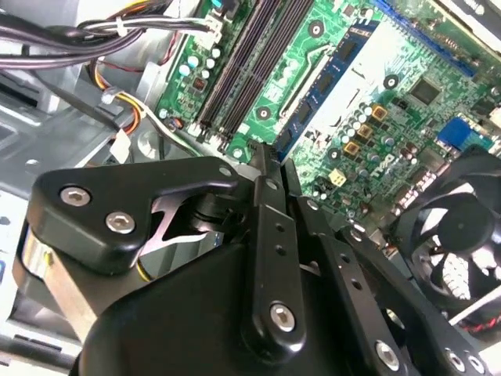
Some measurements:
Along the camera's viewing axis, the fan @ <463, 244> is 0.20 m out.
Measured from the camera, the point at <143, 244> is 0.07 m away.
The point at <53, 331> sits 0.18 m from the camera.
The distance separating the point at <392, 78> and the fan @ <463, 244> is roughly 0.14 m.
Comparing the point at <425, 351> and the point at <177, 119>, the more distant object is the point at <177, 119>.
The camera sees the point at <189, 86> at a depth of 0.25 m.
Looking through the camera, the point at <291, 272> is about 0.08 m away.
